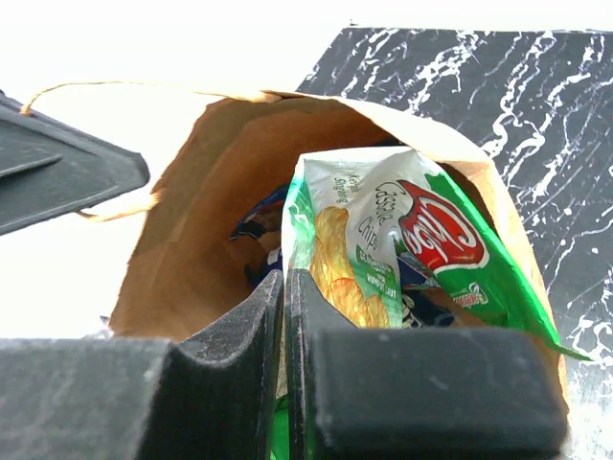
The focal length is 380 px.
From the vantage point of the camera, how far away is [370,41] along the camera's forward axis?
68.2 centimetres

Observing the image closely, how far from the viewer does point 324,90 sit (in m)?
0.675

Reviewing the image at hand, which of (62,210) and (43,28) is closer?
(62,210)

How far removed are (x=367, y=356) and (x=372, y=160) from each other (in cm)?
13.8

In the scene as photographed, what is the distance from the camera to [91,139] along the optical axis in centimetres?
16.7

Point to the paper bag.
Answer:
[206, 230]

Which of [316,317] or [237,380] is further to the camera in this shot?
[316,317]

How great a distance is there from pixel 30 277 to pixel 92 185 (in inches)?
19.94

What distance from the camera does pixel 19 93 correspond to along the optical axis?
0.466 metres

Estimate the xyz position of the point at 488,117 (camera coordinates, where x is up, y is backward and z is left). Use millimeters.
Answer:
(151, -487, -235)

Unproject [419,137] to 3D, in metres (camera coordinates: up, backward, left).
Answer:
(0.041, -0.162, -0.048)

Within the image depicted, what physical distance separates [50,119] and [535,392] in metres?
0.201

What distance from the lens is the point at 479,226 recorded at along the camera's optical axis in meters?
0.149

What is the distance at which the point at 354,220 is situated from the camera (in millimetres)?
192

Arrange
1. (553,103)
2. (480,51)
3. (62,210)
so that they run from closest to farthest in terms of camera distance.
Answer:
1. (62,210)
2. (553,103)
3. (480,51)

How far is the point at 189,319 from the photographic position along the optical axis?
308 mm

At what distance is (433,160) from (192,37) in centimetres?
55.7

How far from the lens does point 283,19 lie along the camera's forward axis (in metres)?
0.675
